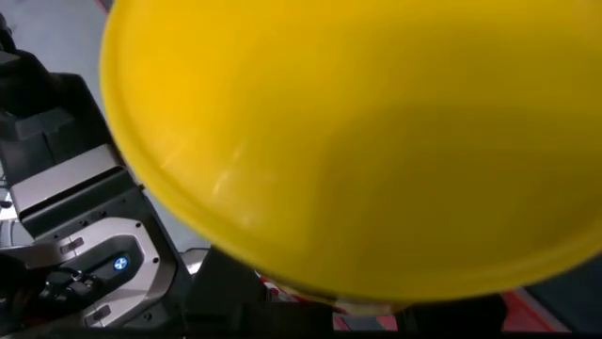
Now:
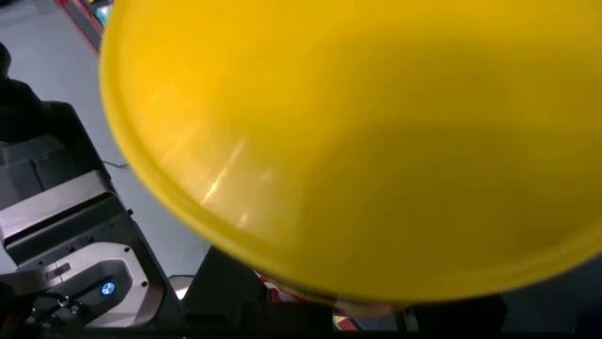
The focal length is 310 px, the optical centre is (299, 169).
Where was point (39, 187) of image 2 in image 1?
[52, 161]
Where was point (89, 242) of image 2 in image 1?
[102, 217]
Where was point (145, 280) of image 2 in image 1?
[156, 256]
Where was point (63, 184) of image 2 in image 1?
[75, 157]
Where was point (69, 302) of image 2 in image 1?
[82, 277]
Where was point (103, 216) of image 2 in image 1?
[115, 190]
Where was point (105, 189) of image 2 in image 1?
[116, 163]
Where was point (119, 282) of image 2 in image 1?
[131, 258]
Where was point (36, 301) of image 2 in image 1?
[49, 276]
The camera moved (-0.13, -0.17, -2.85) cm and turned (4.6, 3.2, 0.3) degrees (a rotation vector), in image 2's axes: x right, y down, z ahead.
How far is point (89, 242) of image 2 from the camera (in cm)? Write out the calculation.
Same point in image 1: (102, 217)
Lens distortion: small
With the camera's turn undone = (102, 217) rotated by (-4.6, -3.2, -0.3) degrees = (74, 246)
Shift in x = 74 - 89 = -15 px
Pixels from centre = 74 - 299 = -225 px
Depth = (focal length * move right - pixels from centre * move ahead) / shift = (310 * (-0.13) - (-225) * (-2.85)) / (-15) = (-40.3 - 641.25) / (-15) = -681.55 / (-15) = 45.4 cm
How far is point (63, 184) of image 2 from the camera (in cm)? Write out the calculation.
Same point in image 1: (75, 157)
Lens distortion: small
With the camera's turn undone = (75, 157) rotated by (-4.6, -3.2, -0.3) degrees = (47, 183)
Shift in x = 47 - 63 = -16 px
Pixels from centre = 47 - 299 = -252 px
Depth = (focal length * move right - pixels from centre * move ahead) / shift = (310 * (-0.13) - (-252) * (-2.85)) / (-16) = (-40.3 - 718.2) / (-16) = -758.5 / (-16) = 47.4 cm
